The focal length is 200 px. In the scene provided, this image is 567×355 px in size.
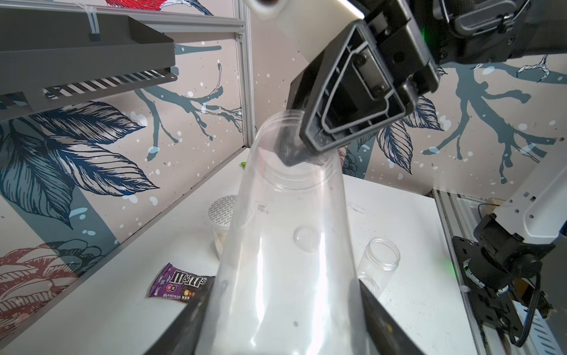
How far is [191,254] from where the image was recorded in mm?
455

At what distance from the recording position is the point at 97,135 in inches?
16.22

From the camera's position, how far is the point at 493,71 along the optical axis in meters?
0.475

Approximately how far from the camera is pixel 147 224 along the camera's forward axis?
53.8 cm

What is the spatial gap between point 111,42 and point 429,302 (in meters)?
0.752

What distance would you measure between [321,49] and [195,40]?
56.3cm

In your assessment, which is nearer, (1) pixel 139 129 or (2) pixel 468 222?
(1) pixel 139 129

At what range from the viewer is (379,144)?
0.678 meters

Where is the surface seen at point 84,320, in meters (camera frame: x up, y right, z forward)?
(-0.241, -0.346, 0.348)

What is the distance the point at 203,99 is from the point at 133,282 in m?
0.491

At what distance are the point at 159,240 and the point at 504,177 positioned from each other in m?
0.962

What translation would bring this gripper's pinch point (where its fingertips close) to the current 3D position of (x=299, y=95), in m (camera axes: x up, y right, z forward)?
(0.103, 0.013, 0.049)

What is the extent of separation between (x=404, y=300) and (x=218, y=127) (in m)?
0.705

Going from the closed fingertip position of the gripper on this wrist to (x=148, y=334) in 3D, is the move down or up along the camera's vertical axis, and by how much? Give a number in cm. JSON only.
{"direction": "down", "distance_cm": 20.3}

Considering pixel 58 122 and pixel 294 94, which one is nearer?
pixel 294 94

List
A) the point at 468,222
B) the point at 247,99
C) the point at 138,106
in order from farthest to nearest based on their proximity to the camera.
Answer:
the point at 247,99, the point at 468,222, the point at 138,106

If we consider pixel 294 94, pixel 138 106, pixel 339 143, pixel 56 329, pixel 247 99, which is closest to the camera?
pixel 339 143

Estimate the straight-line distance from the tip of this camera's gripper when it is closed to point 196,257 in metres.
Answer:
0.423

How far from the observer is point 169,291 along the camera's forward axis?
375 millimetres

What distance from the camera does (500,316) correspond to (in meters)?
0.369

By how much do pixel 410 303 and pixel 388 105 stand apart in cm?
42.7

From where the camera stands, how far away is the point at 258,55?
0.715 meters

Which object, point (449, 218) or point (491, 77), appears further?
point (449, 218)

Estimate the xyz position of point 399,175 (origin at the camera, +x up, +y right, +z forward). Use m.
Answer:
(-0.008, 0.416, 0.708)

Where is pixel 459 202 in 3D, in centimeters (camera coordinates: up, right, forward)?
(-8.6, 56.0, 62.8)

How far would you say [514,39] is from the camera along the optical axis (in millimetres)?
161

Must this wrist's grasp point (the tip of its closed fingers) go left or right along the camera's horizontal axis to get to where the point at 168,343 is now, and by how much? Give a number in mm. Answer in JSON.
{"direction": "left", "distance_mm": 35}
